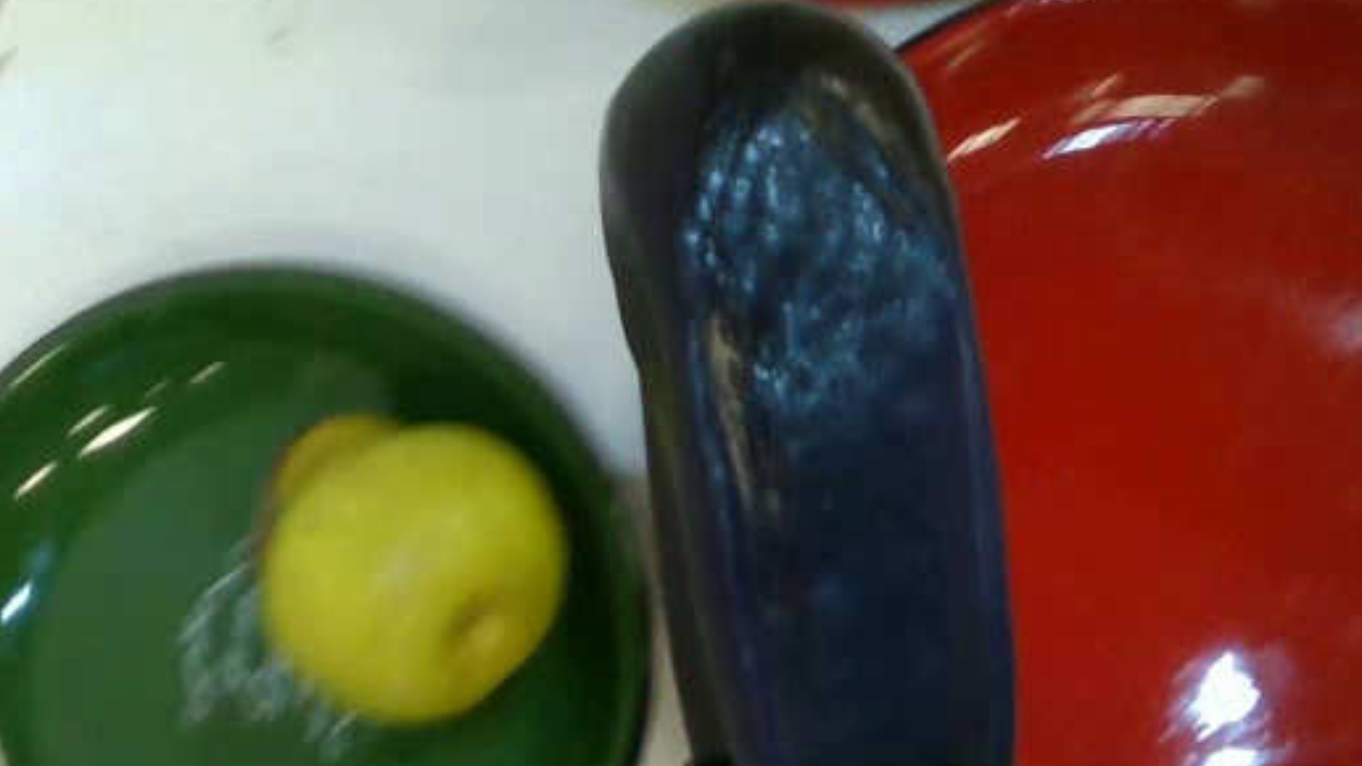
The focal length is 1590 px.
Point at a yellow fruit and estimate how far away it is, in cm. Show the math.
Position in the image: (418, 558)
Edges: (319, 686), (514, 453)
Apparent size = sqrt((514 - 319)^2 + (686 - 453)^2) = 304 px
Physical size: about 7.8 cm
Distance from the camera = focal length * physical size / apparent size = 1590 * 7.8 / 304 = 40.8 cm
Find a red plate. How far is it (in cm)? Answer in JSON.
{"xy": [1181, 138], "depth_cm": 42.5}
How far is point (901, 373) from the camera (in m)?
0.152
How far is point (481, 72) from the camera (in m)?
0.479
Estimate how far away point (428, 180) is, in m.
0.475
